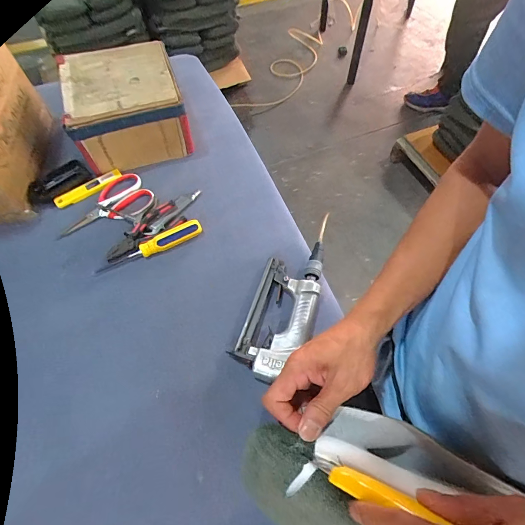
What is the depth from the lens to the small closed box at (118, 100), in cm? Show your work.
Opposite edges: (111, 48), (135, 169)
True span parallel to the image plane ≈ 25.6 cm
Span in the image = √((135 - 111)² + (169 - 48)²) = 123 px
Focal length ≈ 330 px
Depth = focal length × true span / span in the image = 330 × 25.6 / 123 = 68.7 cm
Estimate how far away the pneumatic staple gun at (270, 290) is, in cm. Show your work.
Opposite edges: (320, 241), (257, 380)
True span parallel to the image plane ≈ 24.5 cm
Span in the image = √((320 - 257)² + (380 - 241)²) = 153 px
Depth = focal length × true span / span in the image = 330 × 24.5 / 153 = 52.8 cm
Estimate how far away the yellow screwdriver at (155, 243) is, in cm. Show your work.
Opposite edges: (95, 273), (200, 223)
True span parallel to the image plane ≈ 20.9 cm
Span in the image = √((200 - 95)² + (273 - 223)²) = 116 px
Depth = focal length × true span / span in the image = 330 × 20.9 / 116 = 59.5 cm
